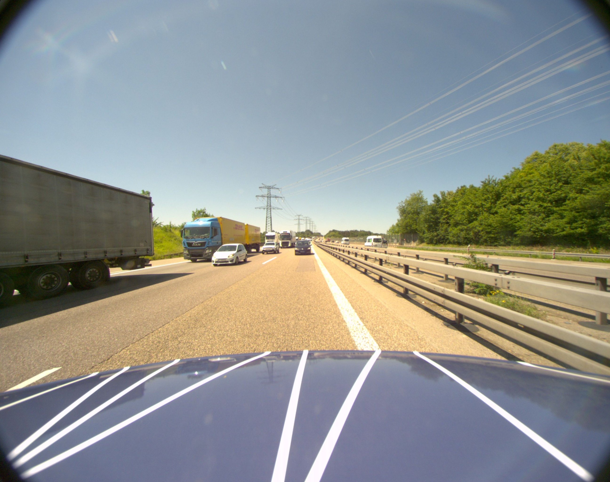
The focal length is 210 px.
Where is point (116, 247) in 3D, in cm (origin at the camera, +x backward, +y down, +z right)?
(-870, 17, -770)

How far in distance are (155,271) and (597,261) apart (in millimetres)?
36768

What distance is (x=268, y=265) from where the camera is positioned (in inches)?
594

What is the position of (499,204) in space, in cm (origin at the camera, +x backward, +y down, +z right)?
(-3321, -605, 3000)

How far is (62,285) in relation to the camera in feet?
22.4

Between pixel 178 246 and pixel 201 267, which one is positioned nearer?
pixel 201 267

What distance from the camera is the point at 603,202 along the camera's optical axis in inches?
850

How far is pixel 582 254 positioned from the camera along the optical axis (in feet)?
65.6

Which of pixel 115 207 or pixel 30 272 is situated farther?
pixel 115 207

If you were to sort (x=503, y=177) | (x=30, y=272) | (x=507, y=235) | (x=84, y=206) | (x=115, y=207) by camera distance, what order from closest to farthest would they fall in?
(x=30, y=272), (x=84, y=206), (x=115, y=207), (x=507, y=235), (x=503, y=177)

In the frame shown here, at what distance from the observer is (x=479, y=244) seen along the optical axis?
117 feet

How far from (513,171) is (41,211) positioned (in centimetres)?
5267

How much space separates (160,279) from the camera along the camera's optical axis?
10.3 metres

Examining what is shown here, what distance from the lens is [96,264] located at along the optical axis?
807cm

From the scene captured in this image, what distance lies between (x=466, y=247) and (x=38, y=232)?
47211mm

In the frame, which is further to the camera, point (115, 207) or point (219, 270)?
point (219, 270)

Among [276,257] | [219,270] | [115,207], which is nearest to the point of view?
[115,207]

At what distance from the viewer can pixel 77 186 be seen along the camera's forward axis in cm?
733

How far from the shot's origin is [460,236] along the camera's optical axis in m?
39.1

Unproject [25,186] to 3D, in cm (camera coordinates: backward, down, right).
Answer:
(-595, -157, -778)

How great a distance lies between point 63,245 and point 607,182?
39898mm

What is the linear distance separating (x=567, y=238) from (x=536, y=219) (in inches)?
139

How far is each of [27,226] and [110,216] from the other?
2622 millimetres
